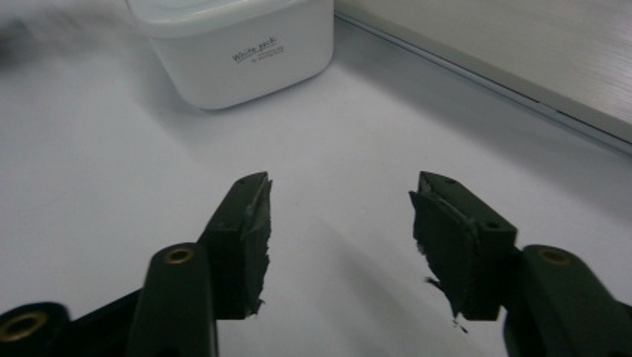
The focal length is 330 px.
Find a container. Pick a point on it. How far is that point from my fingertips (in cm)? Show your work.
Where the fingertips would meet: at (341, 197), depth: about 11.2 cm
Container: at (240, 48), depth: about 17.2 cm
Forward = object depth - fingertip depth = 17.2 - 11.2 = 6.0 cm
Right of the fingertips: about -4.9 cm
Down from the fingertips: about -7.6 cm
Total distance = sqrt(forward^2 + right^2 + down^2) = sqrt(6.0^2 + (-4.9)^2 + (-7.6)^2) = 10.9 cm
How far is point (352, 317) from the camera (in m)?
0.132
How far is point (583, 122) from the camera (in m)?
0.174
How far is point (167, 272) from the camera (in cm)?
6.2
